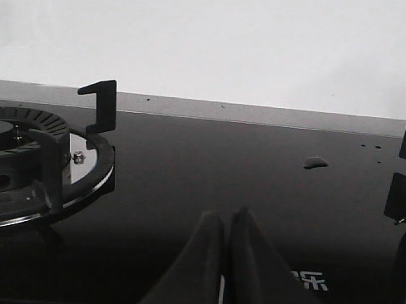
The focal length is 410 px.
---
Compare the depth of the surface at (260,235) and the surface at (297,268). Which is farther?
surface at (297,268)
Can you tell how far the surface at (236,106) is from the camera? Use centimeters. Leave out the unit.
57
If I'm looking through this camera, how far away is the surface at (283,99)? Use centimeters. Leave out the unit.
57
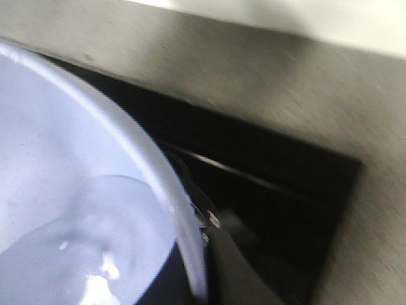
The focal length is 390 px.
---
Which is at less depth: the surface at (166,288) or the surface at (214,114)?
surface at (166,288)
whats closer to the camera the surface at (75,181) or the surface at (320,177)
surface at (75,181)
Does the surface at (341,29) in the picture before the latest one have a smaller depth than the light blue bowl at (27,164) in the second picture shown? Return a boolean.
False
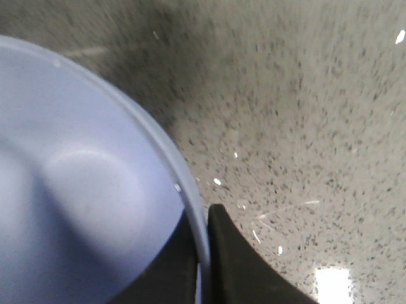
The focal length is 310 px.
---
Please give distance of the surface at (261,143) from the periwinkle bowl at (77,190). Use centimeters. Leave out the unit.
11
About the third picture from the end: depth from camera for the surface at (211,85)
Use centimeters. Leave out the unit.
57
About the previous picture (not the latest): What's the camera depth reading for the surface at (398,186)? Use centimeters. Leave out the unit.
32
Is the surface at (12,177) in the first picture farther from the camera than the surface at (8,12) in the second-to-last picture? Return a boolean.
False
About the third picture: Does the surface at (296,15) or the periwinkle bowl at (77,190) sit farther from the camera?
surface at (296,15)
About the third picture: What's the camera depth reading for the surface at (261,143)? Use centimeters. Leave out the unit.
20
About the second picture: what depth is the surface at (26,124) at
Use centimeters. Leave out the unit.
14
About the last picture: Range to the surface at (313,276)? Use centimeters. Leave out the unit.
20
